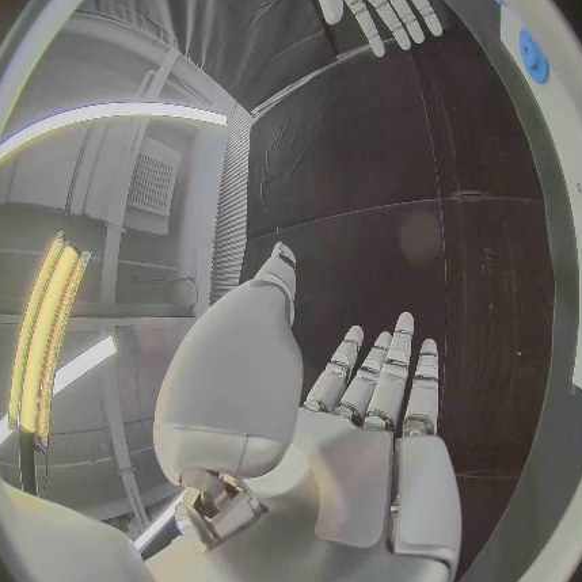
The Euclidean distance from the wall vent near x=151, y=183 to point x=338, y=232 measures 193.7 cm.
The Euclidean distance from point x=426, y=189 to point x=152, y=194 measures 220.5 cm.
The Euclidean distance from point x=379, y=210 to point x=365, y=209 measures 5.3 cm.
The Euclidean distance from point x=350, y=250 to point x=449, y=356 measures 44.3 cm.
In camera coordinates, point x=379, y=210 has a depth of 58.8 cm.
